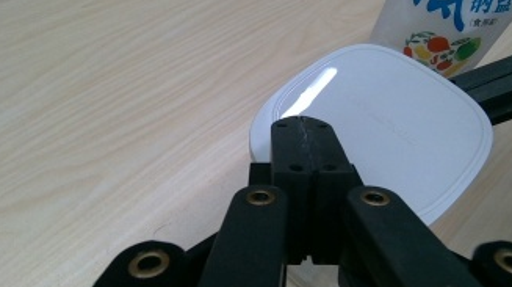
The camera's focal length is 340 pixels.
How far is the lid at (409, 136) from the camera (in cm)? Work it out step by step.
True size ~ 7.3 cm
Edges: (278, 90), (484, 162)
Apparent size = sqrt((484 - 278)**2 + (162 - 90)**2) = 218 px
Depth = focal length * true size / apparent size = 340 * 7.3 / 218 = 11.4 cm
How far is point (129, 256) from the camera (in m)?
0.062
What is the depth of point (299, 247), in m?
0.087
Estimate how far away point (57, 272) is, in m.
0.196
